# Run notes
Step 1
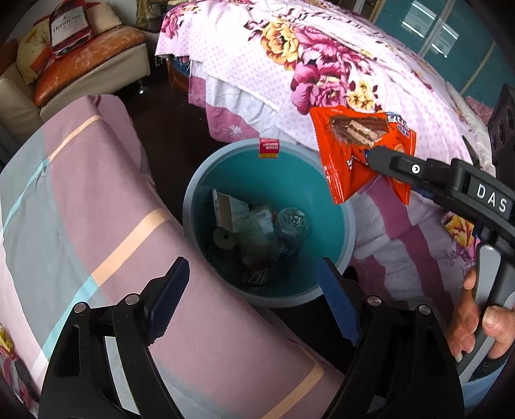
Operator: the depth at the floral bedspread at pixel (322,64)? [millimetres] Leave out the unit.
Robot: 240
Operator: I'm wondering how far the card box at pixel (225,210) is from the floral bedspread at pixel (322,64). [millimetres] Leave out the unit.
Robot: 287
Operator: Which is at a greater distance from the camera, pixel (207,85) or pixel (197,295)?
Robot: pixel (207,85)
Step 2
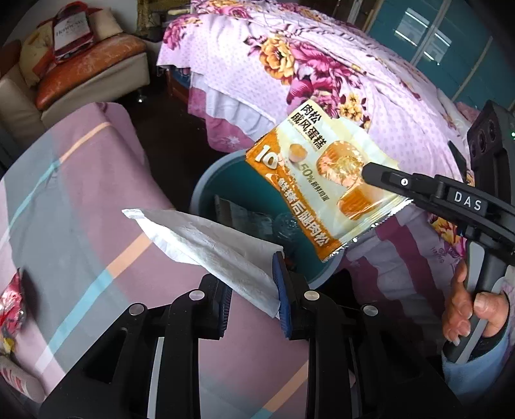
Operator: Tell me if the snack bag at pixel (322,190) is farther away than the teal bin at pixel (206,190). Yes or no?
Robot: no
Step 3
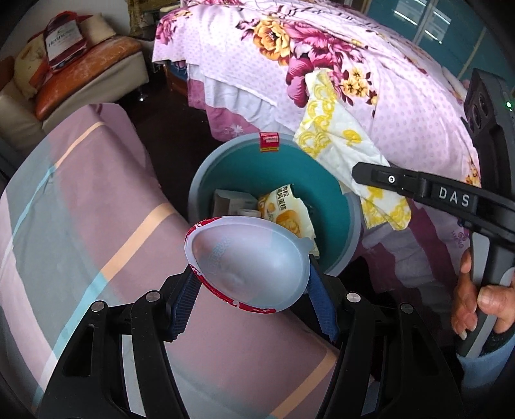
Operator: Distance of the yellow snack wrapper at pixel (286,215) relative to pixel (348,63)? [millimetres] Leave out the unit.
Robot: 274
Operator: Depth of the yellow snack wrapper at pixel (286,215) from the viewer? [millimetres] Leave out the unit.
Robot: 310
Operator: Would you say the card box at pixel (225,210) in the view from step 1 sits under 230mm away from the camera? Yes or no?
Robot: no
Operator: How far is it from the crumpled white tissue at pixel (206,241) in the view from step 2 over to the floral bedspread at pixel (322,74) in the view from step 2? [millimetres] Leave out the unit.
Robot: 347
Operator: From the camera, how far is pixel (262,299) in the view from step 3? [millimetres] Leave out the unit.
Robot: 93
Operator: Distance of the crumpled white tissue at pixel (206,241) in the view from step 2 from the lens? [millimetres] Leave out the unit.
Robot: 98
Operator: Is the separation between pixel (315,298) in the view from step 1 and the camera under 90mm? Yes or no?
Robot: no
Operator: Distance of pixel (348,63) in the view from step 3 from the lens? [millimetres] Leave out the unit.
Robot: 225
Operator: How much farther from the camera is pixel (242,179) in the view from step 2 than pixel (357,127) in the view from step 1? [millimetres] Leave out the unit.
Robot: 228
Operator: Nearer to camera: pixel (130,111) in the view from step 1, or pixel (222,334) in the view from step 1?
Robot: pixel (222,334) in the view from step 1
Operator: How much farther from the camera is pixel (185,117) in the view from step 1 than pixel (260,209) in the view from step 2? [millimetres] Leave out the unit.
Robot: 437
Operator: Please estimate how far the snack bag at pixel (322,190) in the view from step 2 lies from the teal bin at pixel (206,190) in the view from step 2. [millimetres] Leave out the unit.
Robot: 175
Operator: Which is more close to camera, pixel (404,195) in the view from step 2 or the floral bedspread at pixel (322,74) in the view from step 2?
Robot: pixel (404,195) in the view from step 2
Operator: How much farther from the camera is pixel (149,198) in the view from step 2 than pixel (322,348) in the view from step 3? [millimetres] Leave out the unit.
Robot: 54
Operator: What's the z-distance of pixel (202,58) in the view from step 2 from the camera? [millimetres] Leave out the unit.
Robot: 400
